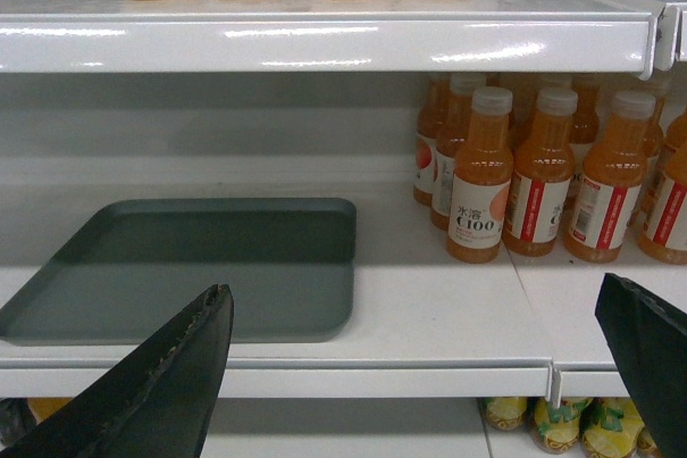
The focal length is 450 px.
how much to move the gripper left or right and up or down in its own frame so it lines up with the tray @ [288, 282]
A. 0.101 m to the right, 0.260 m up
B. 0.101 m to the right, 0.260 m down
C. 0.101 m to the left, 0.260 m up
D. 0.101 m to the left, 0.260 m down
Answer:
D. 0.101 m to the left, 0.260 m down
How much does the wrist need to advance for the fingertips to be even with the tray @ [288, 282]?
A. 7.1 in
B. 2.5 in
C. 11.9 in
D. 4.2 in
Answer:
C. 11.9 in
